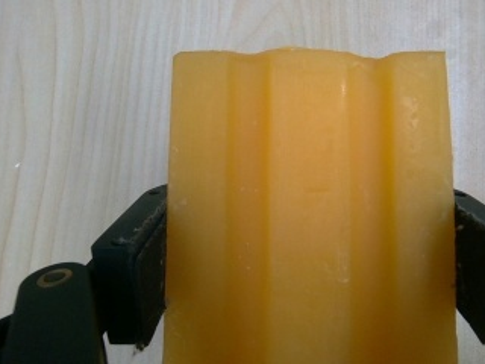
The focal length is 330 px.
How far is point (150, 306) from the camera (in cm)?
7.3
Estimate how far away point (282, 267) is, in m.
0.073
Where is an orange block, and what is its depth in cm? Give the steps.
Location: (308, 211)
Endpoints: (169, 206), (453, 206)
Span in pixels = 453 - 169 = 284 px
True span: about 6.7 cm
Depth = focal length * true span / span in pixels = 330 * 6.7 / 284 = 7.8 cm
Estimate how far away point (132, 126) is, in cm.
17.2
